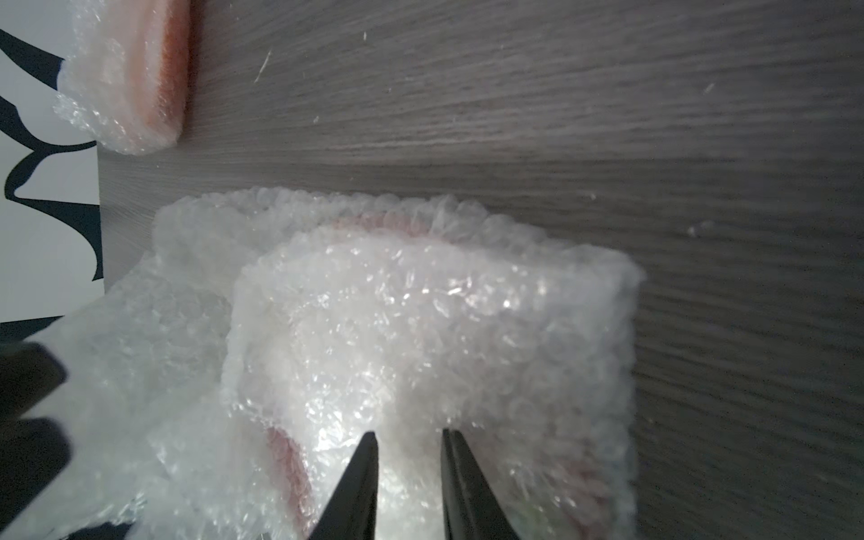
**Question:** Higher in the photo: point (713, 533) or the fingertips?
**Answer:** The fingertips are higher in the photo.

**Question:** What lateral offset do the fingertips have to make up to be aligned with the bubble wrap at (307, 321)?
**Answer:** 43mm left or so.

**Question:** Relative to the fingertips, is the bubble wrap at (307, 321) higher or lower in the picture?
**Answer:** In the picture, the bubble wrap at (307, 321) appears higher than the fingertips.

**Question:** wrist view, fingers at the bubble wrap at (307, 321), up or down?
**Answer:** Up in the wrist-cam view.

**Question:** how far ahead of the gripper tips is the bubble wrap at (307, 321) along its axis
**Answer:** The bubble wrap at (307, 321): 29mm.

